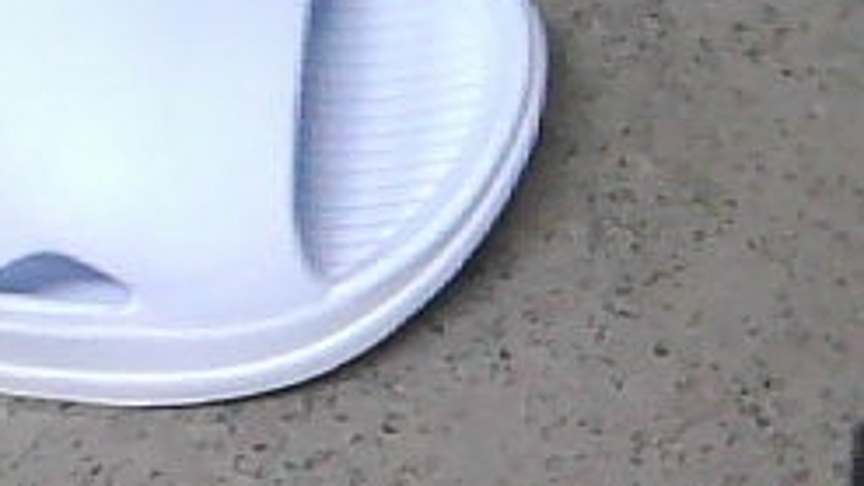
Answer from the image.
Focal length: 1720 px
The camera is 312 mm above the floor.
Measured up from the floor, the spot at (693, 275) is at 0 mm.
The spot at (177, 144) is 42 mm above the floor.
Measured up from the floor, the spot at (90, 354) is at 17 mm.
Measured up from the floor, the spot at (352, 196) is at 23 mm.
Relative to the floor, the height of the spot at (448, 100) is 27 mm.
